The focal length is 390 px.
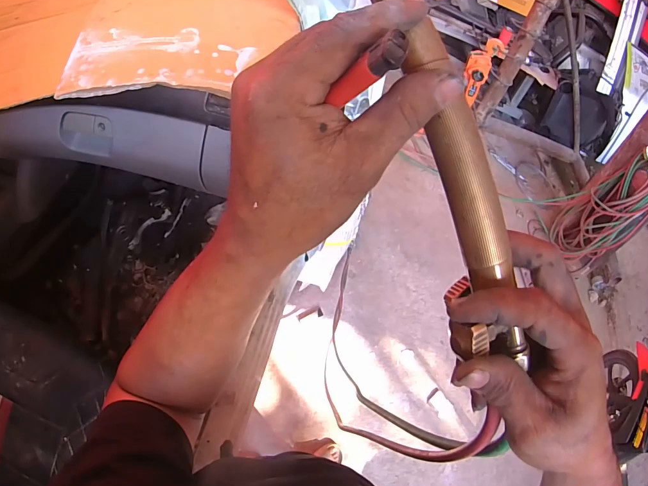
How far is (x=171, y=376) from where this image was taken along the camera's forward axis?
27.0cm

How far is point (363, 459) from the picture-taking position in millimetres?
1400

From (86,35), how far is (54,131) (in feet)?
0.659

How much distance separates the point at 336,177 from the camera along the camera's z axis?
167 mm

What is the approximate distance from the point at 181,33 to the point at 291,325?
1.400 m

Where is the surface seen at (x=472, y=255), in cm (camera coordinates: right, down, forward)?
(7.6, 0.6, 19.0)

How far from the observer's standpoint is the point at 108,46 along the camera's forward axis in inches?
14.98

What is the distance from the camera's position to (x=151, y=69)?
366mm

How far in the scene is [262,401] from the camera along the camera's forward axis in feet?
4.665

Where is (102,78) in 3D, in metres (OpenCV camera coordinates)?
(-0.239, -0.186, 0.357)

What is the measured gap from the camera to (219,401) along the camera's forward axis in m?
0.824

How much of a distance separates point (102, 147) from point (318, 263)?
106.4 centimetres

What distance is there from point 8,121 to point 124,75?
1.069 feet

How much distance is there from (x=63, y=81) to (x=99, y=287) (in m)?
0.622

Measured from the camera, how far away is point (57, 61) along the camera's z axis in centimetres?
37.1

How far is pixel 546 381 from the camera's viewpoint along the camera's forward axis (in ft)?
0.567

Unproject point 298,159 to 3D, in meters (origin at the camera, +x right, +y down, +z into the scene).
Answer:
(-0.010, -0.035, 0.161)
